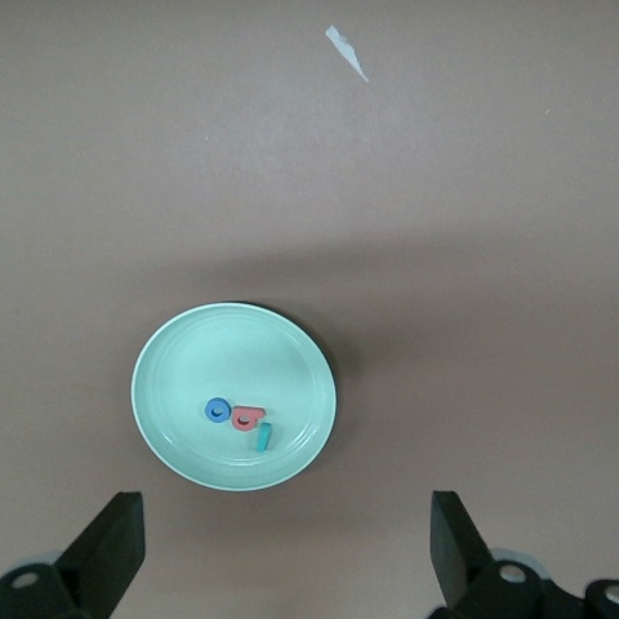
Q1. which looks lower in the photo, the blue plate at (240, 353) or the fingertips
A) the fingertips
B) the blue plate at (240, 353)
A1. A

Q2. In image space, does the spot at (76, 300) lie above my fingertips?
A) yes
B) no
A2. A

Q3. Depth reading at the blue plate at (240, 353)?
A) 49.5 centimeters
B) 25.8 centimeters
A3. A

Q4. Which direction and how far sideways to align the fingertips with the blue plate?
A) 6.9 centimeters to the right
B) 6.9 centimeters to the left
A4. B

